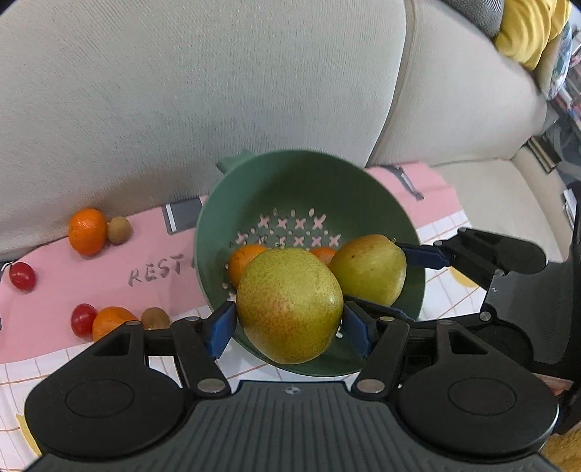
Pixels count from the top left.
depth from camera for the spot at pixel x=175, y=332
86 millimetres
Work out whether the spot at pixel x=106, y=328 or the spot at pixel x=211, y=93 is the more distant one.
the spot at pixel x=211, y=93
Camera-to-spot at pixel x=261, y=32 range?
175 millimetres
